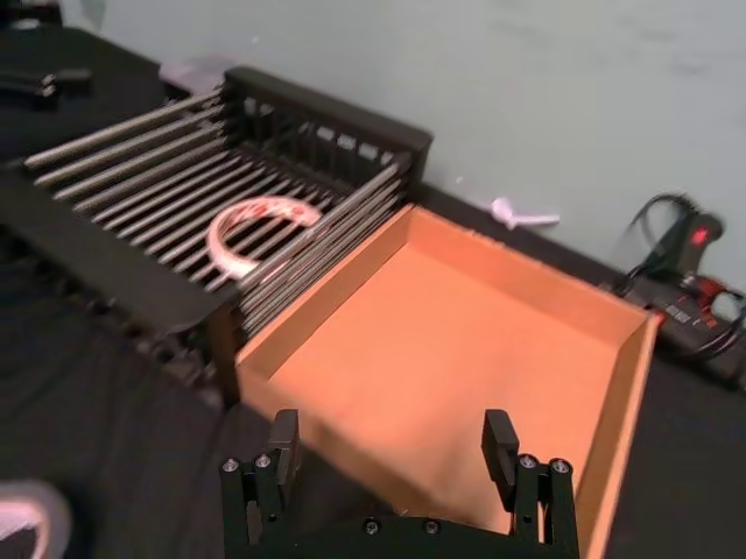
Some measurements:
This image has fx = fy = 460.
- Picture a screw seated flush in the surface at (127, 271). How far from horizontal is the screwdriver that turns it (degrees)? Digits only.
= 89
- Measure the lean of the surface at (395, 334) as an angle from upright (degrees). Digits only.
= 90
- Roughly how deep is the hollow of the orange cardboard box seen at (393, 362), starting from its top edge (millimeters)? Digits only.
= 38
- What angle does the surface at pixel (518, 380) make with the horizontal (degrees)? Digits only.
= 0
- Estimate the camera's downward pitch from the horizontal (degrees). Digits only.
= 42
